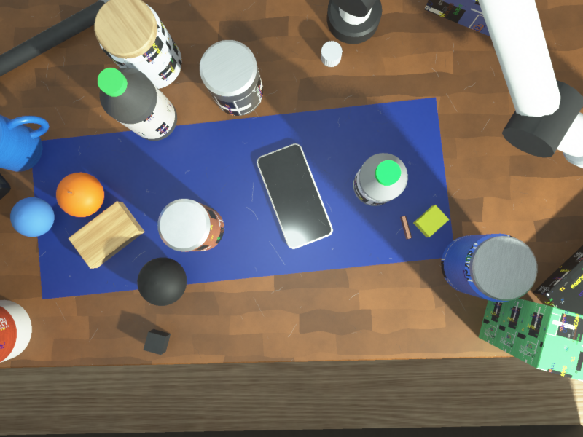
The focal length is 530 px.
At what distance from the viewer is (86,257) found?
0.752m

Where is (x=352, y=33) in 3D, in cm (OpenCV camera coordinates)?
(8.7, -26.4, 75.2)

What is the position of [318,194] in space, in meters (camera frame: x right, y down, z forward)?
(0.039, -0.035, 0.767)

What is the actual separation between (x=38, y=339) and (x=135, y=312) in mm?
149

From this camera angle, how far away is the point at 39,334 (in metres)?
0.775

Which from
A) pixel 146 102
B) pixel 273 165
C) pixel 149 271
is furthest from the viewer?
pixel 273 165

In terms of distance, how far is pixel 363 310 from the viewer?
765mm

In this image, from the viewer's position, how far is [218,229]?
72.6 cm

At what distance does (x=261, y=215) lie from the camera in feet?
2.545

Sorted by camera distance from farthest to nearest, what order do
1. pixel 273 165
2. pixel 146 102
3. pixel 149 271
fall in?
1. pixel 273 165
2. pixel 149 271
3. pixel 146 102

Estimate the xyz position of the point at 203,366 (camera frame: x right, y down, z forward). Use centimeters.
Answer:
(-24.9, 42.0, 149.7)

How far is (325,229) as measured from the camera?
764 mm

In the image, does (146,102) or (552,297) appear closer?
(146,102)

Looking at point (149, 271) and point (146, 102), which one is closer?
point (146, 102)

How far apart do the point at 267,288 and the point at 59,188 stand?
0.323 metres

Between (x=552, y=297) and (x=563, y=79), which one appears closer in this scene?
(x=552, y=297)

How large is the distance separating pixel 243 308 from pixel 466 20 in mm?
528

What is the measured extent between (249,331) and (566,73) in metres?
0.598

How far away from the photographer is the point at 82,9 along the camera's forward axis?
77.8 centimetres

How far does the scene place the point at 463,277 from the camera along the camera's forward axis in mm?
660

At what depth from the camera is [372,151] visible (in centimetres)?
77.6

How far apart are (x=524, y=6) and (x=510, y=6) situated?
1.3cm

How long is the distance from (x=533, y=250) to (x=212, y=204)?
18.55 inches
